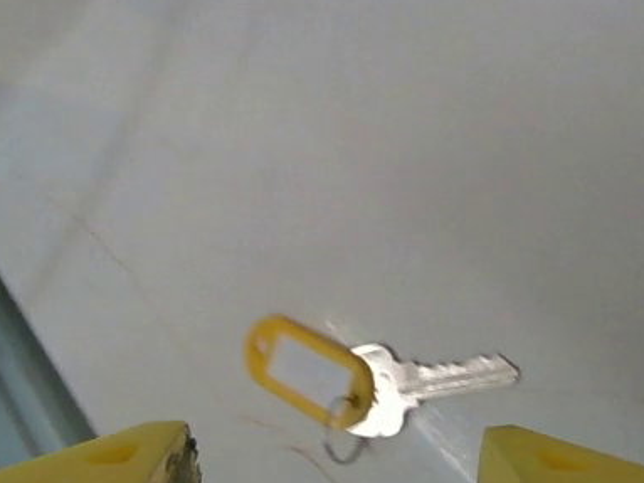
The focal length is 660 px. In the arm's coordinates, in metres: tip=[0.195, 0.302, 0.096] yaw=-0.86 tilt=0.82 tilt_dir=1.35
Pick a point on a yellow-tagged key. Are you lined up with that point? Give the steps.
Yellow-tagged key: at (379, 386)
Going straight down, the gripper lands at: (518, 400)
Gap right in the picture ~ -0.039 m
Gap up in the picture ~ 0.002 m
Picture right, in the arm's axes = (cos(yaw), sin(yaw)) = (cos(-0.86), sin(-0.86)) = (0.652, -0.758)
Picture up, in the arm's axes = (-sin(yaw), cos(yaw)) = (0.758, 0.652)
Move = gap right * picture right + gap up * picture up = -0.039 * (0.652, -0.758) + 0.002 * (0.758, 0.652) = (-0.024, 0.031) m
Target = tip + move = (0.195, 0.302) + (-0.024, 0.031) = (0.171, 0.333) m
Length of the move = sqrt((-0.024)**2 + 0.031**2) = 0.039 m
Lined up (within 0.02 m)? 0.039 >= 0.02, so no
